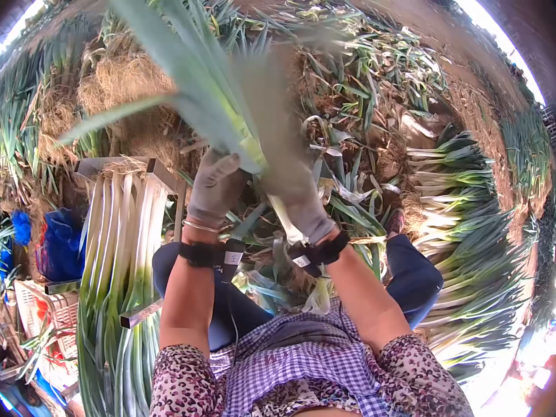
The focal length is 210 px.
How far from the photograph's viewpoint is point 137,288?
39.8 cm

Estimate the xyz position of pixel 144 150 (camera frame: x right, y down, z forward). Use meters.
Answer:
(-0.487, -0.216, 0.651)

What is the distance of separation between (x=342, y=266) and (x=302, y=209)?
0.108 meters

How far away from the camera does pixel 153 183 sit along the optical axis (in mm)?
474

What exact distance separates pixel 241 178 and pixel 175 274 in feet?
0.593

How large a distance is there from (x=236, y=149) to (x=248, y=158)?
0.025 m

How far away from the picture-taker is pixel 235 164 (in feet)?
0.873

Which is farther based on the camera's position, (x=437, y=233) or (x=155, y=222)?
(x=437, y=233)

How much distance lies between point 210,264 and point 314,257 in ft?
0.543

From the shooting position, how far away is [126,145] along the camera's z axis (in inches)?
24.96

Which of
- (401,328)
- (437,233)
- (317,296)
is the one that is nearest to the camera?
(401,328)

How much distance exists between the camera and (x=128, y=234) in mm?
453

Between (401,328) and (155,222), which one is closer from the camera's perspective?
(401,328)

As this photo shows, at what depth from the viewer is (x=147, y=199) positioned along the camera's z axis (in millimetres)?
460

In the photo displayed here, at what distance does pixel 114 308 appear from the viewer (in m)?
0.344

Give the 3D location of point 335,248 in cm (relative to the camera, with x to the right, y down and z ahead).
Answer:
(8.9, 6.2, 32.0)

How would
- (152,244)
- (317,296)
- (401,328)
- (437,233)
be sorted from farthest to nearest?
1. (437,233)
2. (317,296)
3. (152,244)
4. (401,328)

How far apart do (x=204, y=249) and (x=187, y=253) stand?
1.06 inches

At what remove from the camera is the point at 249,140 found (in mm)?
297

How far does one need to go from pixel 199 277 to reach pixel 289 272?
39.4cm

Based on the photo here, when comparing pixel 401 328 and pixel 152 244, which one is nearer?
pixel 401 328

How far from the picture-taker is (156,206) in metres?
0.507

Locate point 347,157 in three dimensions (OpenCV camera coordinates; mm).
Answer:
(306, -222, 891)
